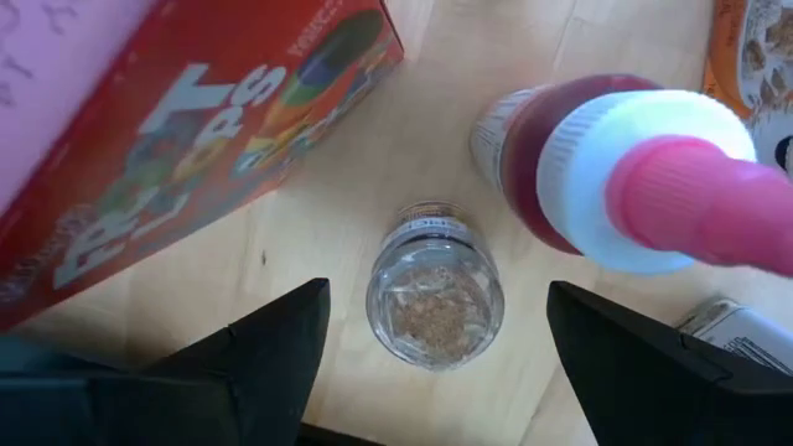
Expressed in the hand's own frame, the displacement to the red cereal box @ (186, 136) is 1.5 inches to the left, 1.9 inches up and 1.7 inches back.
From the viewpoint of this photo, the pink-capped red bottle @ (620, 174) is 2.2 inches away.
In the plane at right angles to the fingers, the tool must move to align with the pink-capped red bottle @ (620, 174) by 0.8 inches to the right and 1.7 inches up.
